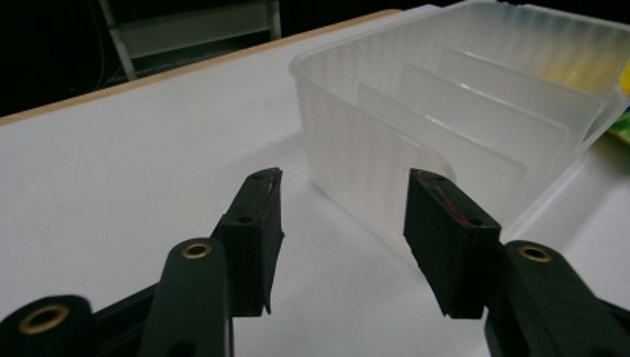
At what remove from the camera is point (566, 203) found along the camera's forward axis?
0.793 feet

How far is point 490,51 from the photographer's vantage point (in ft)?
1.021

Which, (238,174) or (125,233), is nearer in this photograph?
(125,233)

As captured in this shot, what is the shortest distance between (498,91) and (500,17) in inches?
3.17

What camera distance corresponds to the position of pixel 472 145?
0.622 feet

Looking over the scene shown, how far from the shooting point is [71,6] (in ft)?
4.295

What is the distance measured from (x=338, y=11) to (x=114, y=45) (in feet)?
3.457

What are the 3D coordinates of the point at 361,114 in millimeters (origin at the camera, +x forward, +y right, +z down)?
(160, 22, -31)

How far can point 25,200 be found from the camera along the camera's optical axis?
0.795ft

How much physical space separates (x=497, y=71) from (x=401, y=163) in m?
0.169

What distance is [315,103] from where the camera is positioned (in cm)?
19.0

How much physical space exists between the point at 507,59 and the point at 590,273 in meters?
0.196

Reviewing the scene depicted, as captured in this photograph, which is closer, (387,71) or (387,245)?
(387,245)

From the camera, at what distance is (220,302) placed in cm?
5.5

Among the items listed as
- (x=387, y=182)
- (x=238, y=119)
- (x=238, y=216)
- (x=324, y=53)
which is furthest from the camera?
(x=238, y=119)

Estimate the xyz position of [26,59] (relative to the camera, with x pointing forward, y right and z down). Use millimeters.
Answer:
(1221, -1073, -443)

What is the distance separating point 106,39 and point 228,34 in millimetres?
543

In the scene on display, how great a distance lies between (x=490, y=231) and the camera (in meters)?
0.071

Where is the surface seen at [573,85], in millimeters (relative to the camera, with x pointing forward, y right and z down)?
(276, 215, -77)

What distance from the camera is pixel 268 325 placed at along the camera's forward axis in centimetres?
17.7

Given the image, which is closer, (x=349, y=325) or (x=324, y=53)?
(x=349, y=325)

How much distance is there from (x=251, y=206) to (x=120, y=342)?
37mm

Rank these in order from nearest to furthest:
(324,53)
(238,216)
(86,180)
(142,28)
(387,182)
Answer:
(238,216), (387,182), (324,53), (86,180), (142,28)
